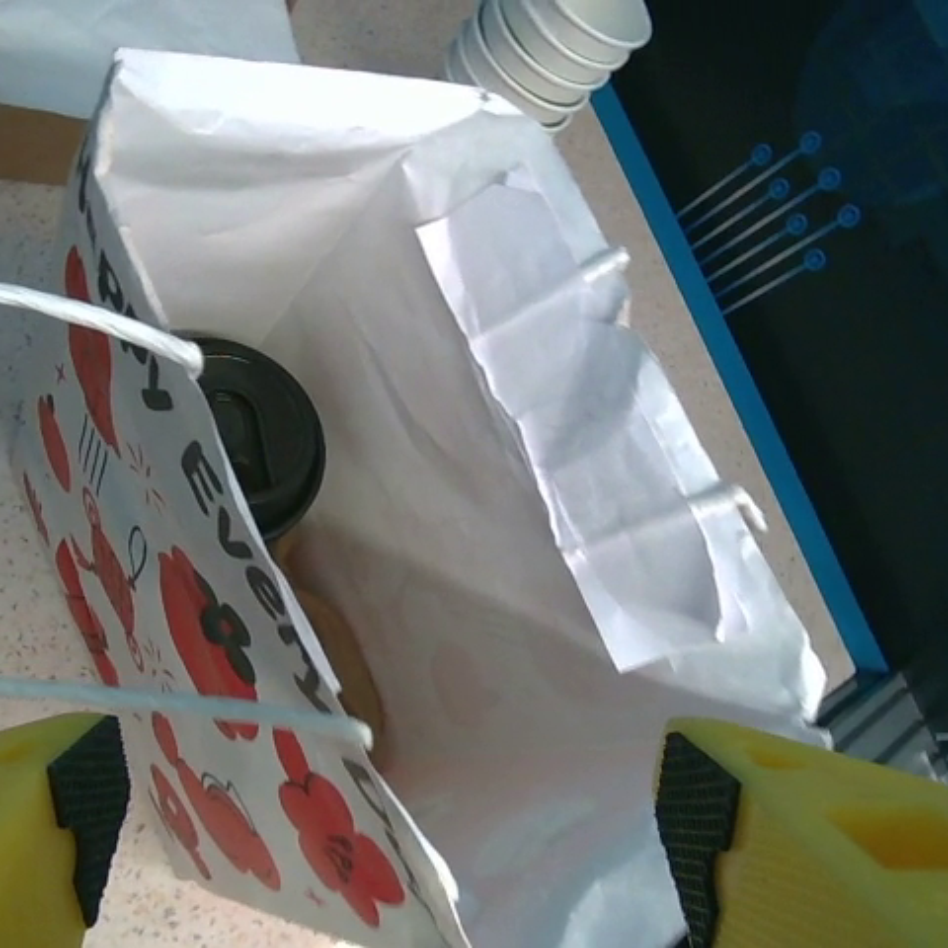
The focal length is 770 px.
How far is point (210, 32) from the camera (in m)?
0.475
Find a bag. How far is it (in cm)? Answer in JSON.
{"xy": [526, 538], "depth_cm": 25.7}
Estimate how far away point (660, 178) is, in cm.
78.1
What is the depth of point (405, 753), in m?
0.370
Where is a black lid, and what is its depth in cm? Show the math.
Pixel: (263, 409)
Opposite edges: (235, 342), (303, 512)
Size in the image = sqrt((303 - 235)^2 + (512 - 342)^2) = 183 px
Physical size: about 7.3 cm
Distance = focal length * physical size / size in the image = 770 * 7.3 / 183 = 30.7 cm
